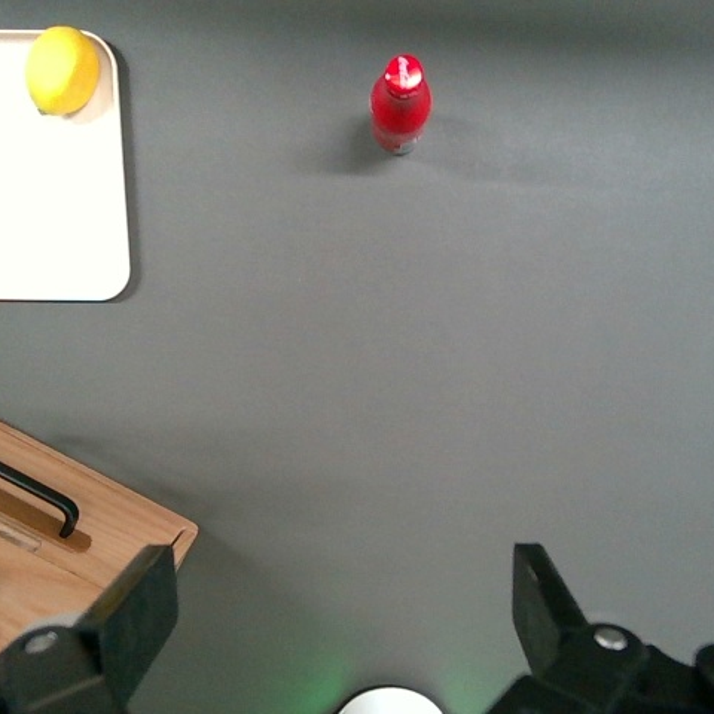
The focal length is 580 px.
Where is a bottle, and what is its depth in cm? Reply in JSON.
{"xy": [402, 100], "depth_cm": 44.4}
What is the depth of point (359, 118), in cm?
58.1
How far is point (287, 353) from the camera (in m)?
0.617
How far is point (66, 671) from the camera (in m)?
0.091
